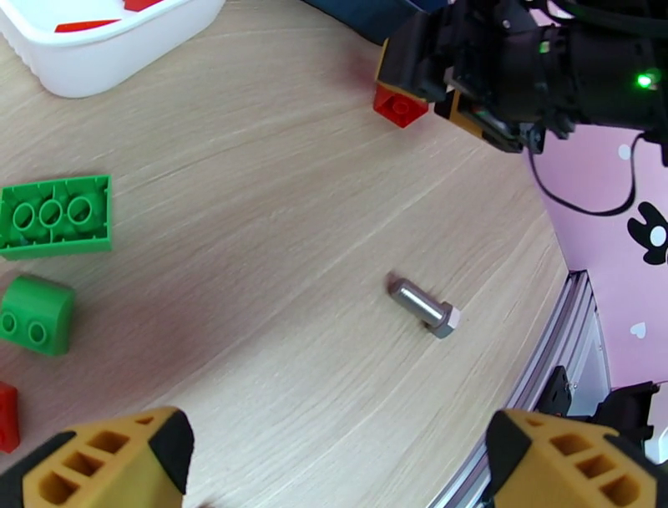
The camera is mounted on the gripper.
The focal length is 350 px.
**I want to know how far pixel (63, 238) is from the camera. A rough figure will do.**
0.12 meters

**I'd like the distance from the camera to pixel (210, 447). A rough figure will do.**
0.15 meters

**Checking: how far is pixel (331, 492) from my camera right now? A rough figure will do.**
0.18 meters

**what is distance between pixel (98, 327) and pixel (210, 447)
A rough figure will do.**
0.08 meters

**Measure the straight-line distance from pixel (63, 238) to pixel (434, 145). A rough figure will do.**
0.29 meters

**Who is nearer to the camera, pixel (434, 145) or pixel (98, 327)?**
Pixel (98, 327)

